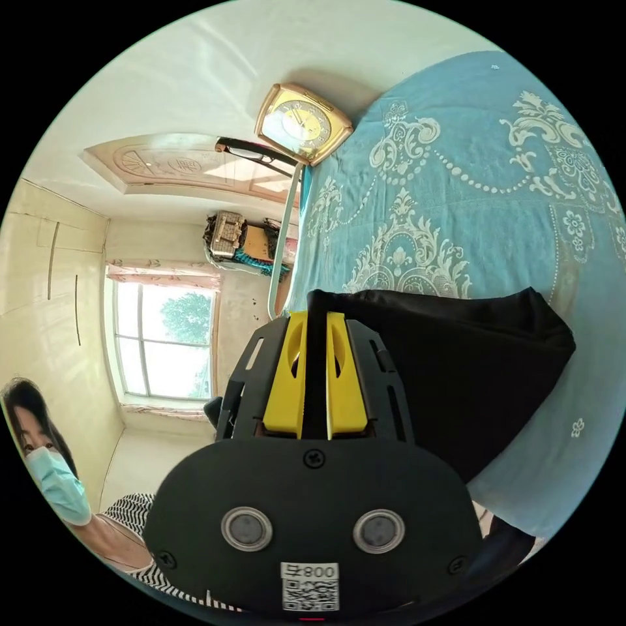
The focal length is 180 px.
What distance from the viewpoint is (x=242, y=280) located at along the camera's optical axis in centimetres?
328.9

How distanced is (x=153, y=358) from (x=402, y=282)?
473.3 centimetres

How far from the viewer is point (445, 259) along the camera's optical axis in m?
0.295

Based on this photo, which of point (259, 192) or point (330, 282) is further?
point (259, 192)

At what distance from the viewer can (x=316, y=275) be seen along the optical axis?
0.783 metres

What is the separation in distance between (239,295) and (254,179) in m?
2.263

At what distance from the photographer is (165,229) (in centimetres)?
240.8

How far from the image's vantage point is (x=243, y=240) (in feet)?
8.001

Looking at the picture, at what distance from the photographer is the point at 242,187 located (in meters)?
1.684

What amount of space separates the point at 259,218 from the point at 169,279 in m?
2.047

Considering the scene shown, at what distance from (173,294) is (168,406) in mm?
2569

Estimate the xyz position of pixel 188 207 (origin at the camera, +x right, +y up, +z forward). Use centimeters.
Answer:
(-181.2, 155.7, 193.9)

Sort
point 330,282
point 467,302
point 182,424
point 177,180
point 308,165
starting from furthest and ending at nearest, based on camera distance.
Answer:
point 182,424, point 177,180, point 308,165, point 330,282, point 467,302

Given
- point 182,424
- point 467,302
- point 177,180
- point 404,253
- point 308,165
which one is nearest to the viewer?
point 467,302

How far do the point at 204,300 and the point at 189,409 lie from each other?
8.273ft

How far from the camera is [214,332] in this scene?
330.3cm

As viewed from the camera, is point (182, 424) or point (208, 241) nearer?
point (208, 241)

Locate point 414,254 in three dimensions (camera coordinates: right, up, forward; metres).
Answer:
(0.225, 0.142, 0.365)

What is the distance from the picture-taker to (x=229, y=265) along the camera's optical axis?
8.477 ft

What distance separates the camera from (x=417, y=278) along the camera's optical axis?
35.8cm

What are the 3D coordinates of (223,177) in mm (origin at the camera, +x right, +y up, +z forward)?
(-954, 1461, 1426)

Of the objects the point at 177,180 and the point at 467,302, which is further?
the point at 177,180

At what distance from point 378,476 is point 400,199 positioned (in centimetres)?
54.5
